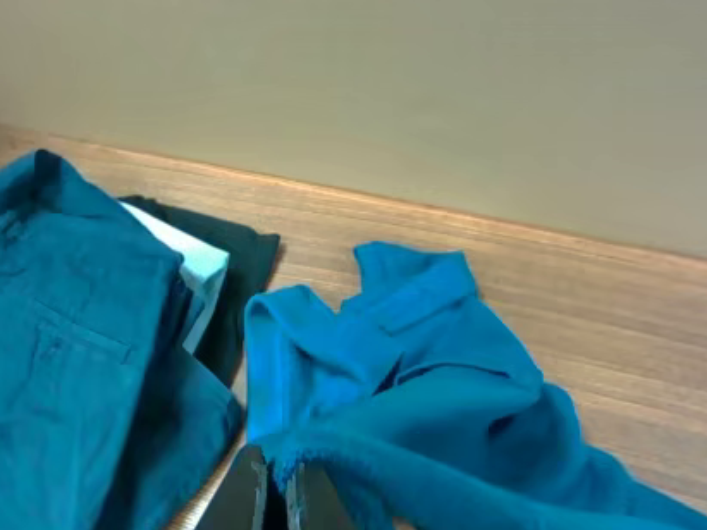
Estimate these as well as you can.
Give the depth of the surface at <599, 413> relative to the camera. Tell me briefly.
47.8 cm or so.

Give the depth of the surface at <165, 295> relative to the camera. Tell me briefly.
40.7 cm or so.

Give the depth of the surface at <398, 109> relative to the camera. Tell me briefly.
49.5 cm or so.

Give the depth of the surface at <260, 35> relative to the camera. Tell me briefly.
45.6 cm or so.

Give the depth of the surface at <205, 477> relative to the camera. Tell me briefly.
41.0 cm or so.

